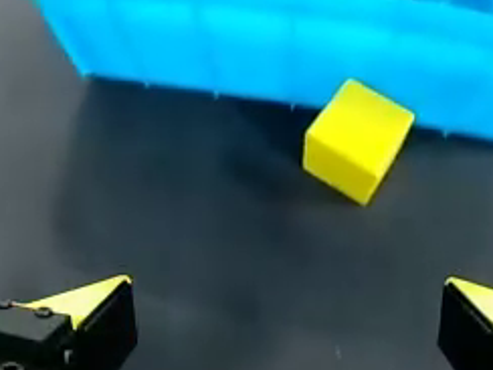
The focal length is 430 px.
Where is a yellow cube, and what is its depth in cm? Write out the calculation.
Position in the image: (356, 140)
Endpoints: (318, 117), (392, 163)
Span in pixels = sqrt((392 - 318)^2 + (163 - 117)^2) = 87 px
True span ≈ 3.1 cm
Distance from the camera = focal length * true span / span in pixels = 430 * 3.1 / 87 = 15.3 cm
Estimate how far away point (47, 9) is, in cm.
15.0
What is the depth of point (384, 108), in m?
0.154
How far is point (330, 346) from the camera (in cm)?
14.0
